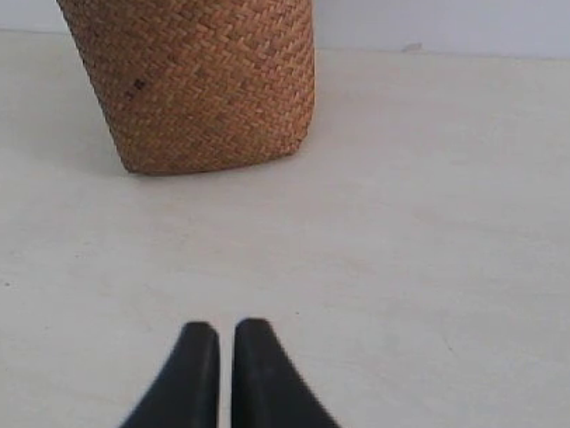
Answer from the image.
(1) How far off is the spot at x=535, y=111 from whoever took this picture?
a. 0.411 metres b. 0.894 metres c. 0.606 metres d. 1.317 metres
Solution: c.
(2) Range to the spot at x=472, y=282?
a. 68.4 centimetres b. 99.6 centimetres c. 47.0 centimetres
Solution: c.
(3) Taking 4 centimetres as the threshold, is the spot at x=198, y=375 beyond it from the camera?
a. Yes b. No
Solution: a.
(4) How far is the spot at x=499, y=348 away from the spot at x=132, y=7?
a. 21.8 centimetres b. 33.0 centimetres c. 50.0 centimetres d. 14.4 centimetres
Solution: b.
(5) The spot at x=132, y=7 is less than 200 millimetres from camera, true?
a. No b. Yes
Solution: a.
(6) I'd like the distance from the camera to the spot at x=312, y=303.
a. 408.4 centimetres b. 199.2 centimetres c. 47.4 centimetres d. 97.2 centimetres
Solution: c.
